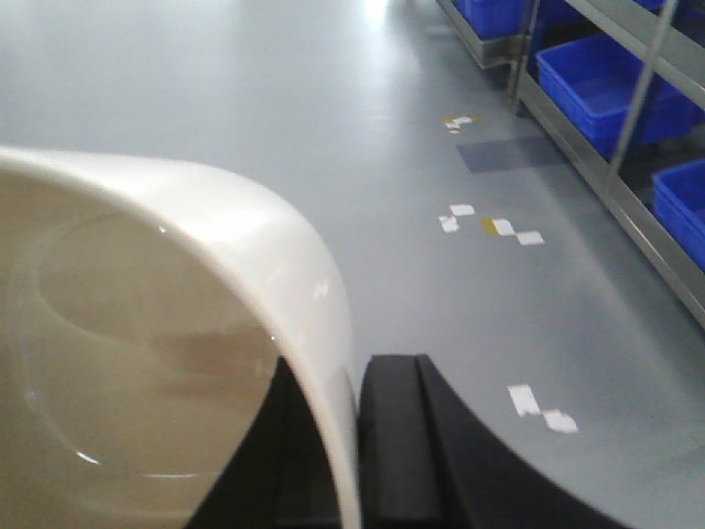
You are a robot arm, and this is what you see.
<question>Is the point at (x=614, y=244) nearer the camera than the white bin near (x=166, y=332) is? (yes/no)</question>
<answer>No.</answer>
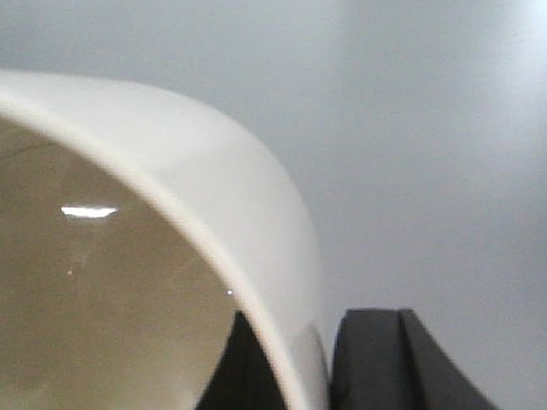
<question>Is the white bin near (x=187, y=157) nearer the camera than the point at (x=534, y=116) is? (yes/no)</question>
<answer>Yes.</answer>
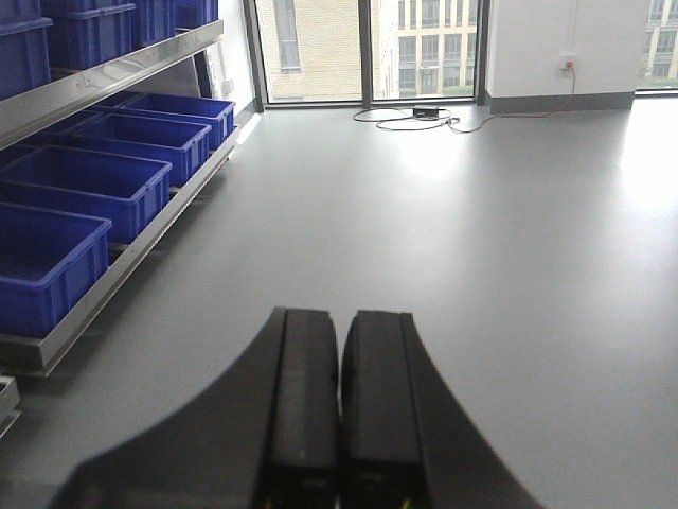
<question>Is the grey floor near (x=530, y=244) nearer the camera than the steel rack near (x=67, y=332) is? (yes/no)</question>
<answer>No.</answer>
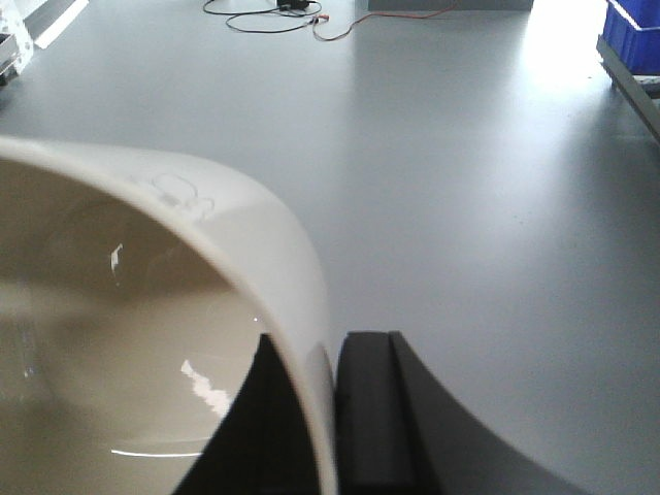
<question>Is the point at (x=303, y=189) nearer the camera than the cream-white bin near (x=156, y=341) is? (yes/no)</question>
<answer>No.</answer>
